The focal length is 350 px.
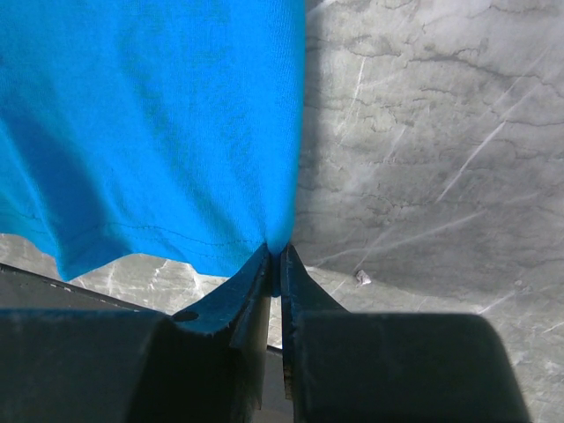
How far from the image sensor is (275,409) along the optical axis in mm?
238

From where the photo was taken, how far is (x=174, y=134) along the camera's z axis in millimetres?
126

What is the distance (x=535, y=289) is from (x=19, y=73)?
0.688ft

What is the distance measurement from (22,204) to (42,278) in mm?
81

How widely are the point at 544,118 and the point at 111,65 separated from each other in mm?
135

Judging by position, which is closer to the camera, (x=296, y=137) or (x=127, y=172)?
(x=296, y=137)

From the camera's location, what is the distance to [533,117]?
0.311 feet

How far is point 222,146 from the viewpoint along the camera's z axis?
124 millimetres

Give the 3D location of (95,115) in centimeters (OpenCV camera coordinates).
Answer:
(-7.4, -3.6, 13.2)

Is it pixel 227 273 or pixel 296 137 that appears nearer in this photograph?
pixel 296 137

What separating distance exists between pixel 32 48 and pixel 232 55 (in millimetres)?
77

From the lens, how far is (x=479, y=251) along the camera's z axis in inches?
4.90

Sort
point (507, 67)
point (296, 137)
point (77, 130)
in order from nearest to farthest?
1. point (507, 67)
2. point (296, 137)
3. point (77, 130)

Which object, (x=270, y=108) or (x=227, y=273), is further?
(x=227, y=273)

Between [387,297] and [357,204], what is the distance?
5.0 centimetres

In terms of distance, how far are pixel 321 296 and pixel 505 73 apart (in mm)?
76

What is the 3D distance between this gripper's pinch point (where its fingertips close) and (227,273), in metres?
0.030

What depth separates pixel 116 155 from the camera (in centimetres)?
14.1

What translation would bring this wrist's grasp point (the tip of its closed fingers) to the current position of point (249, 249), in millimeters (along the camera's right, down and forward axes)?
(-12, -1, 2)

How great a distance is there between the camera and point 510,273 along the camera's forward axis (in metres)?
0.126

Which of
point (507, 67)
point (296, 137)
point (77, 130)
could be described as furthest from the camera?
point (77, 130)

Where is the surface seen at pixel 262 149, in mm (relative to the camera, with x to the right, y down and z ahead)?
(-9, -21, 120)

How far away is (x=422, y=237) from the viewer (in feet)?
0.419

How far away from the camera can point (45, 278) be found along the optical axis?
0.227 meters

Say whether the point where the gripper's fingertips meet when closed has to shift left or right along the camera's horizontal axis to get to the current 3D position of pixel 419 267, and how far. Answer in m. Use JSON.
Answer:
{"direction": "right", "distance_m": 0.057}

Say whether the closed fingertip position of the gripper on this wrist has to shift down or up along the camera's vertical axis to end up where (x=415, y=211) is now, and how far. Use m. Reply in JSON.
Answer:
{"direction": "up", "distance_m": 0.018}

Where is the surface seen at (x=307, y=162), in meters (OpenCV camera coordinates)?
(0.007, -0.017, 0.123)
